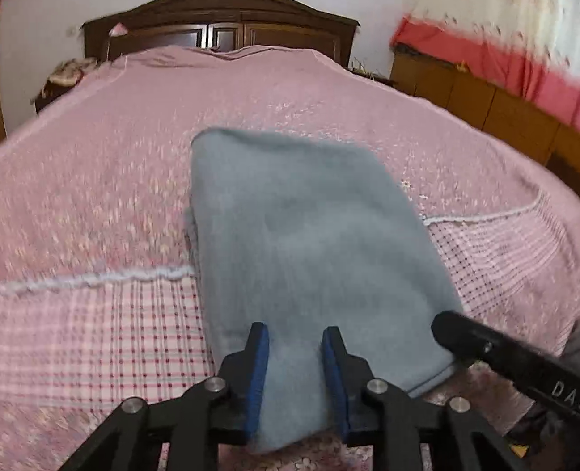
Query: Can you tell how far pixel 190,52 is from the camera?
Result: about 59.4 in
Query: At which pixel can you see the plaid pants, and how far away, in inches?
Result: No plaid pants in view, so I can't say.
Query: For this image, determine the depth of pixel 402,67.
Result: about 98.8 in
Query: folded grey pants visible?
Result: yep
